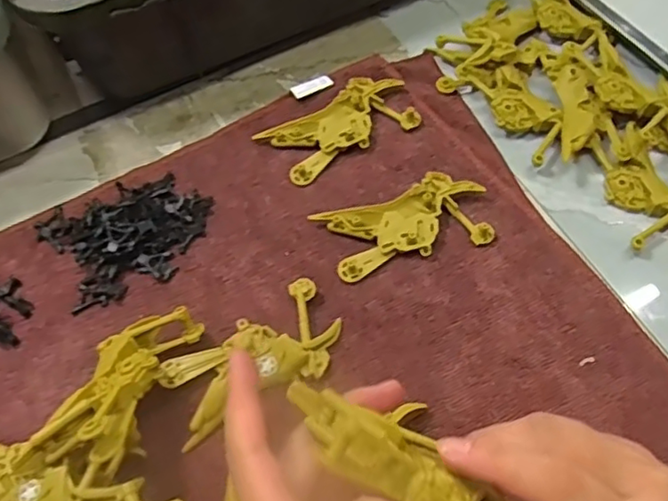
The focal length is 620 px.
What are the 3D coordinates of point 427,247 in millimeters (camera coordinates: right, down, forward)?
(56, -2, 370)

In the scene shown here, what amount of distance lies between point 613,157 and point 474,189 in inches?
3.86

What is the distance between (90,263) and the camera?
386mm

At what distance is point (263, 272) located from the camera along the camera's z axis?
378 millimetres

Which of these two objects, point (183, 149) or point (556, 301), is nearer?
point (556, 301)

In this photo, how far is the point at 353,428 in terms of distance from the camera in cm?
22.5

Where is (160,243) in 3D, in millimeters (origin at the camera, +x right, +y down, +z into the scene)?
(-107, -4, 384)

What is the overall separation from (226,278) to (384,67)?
0.624ft

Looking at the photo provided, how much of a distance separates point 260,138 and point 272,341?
0.144 metres

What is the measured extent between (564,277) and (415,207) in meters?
0.098

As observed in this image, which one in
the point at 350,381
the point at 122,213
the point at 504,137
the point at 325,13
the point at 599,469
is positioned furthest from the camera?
the point at 325,13

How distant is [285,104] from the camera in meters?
0.435

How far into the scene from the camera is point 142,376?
1.025 feet

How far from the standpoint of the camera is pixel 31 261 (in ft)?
1.282

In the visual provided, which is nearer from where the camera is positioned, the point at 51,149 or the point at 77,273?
the point at 77,273

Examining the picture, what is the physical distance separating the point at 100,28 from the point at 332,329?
0.228 m

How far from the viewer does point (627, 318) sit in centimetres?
34.9

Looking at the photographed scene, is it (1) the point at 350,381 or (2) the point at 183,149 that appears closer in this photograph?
(1) the point at 350,381

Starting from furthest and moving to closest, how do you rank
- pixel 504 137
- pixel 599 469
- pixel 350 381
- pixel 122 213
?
1. pixel 504 137
2. pixel 122 213
3. pixel 350 381
4. pixel 599 469

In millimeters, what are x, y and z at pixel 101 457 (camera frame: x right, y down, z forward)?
(-105, 94, 284)

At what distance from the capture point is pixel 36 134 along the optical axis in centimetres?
43.4

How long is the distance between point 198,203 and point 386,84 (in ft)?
0.503

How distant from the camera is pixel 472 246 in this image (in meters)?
0.375
